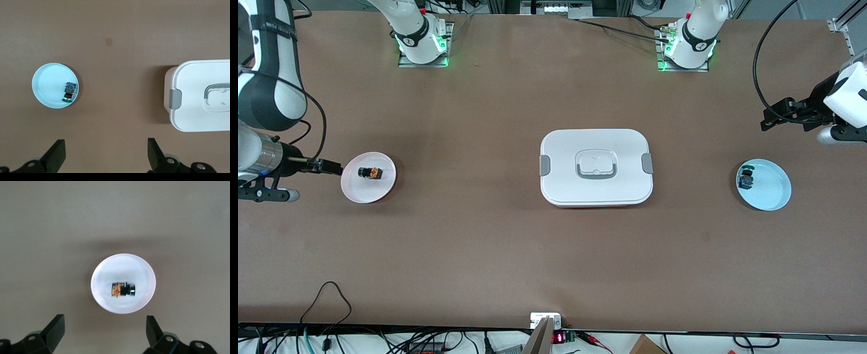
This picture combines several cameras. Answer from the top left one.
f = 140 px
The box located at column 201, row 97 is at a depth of 44.9 cm.
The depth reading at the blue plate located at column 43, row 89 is 57.1 cm.
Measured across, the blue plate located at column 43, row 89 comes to 18.7 cm.
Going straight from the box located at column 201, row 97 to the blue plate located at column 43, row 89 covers 59.1 cm.
